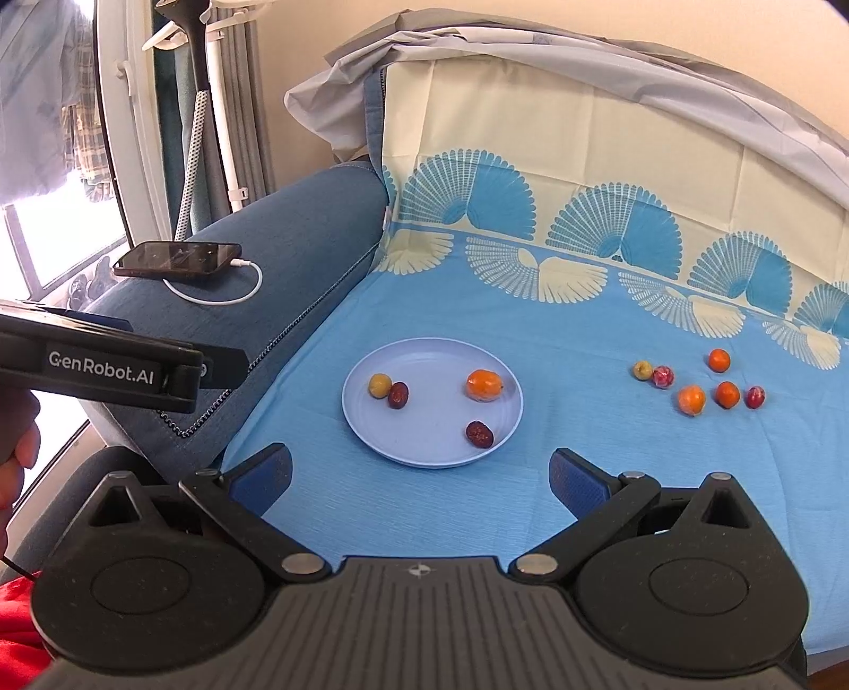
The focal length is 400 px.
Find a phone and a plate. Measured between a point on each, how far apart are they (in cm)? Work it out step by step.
Phone: at (148, 259), depth: about 37.9 cm
Plate: at (419, 434), depth: about 41.4 cm
Gap across the image: about 37.6 cm
Depth gap = 41.4 - 37.9 = 3.5 cm
Distance = sqrt(gap across the image^2 + depth gap^2) = sqrt(37.6^2 + 3.5^2) = 37.8 cm
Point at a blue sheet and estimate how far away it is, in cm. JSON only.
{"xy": [349, 501], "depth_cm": 35.2}
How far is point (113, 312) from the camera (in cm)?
31.5
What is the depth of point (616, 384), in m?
0.474
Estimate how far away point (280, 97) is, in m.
0.901
